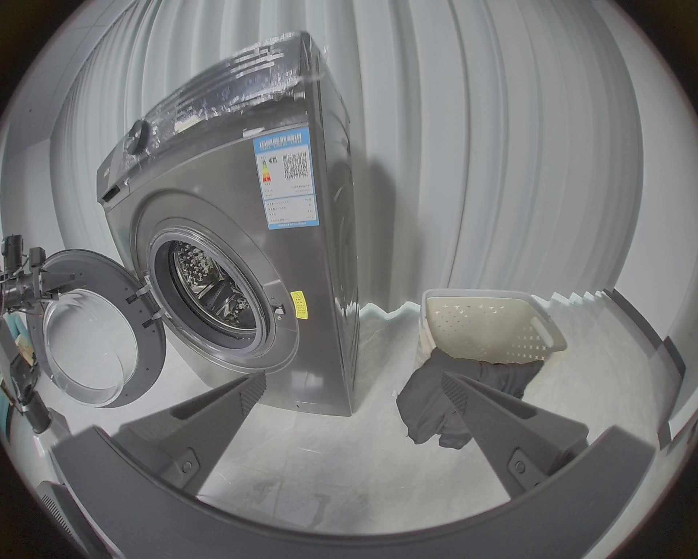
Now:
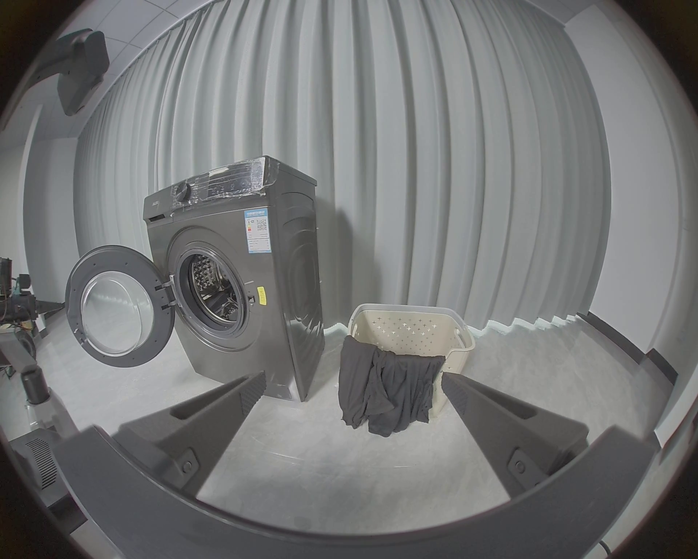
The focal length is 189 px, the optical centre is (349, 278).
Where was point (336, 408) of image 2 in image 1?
[393, 418]
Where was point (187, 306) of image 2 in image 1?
[178, 318]
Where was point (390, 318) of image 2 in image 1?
[457, 305]
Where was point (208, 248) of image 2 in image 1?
[189, 228]
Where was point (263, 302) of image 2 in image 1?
[302, 315]
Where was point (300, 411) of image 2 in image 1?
[349, 427]
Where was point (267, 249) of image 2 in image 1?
[310, 219]
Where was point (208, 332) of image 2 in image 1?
[218, 350]
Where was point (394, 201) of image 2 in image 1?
[448, 150]
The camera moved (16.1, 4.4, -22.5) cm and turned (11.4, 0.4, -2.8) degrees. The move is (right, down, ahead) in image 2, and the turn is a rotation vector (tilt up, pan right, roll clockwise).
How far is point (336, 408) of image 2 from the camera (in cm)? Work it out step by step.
Match in image 1: (393, 418)
Lens distortion: too large to triangulate
Depth by eye ≈ 64.2 cm
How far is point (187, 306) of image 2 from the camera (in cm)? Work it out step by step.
Match in image 1: (178, 318)
Lens distortion: too large to triangulate
Depth by eye ≈ 57.6 cm
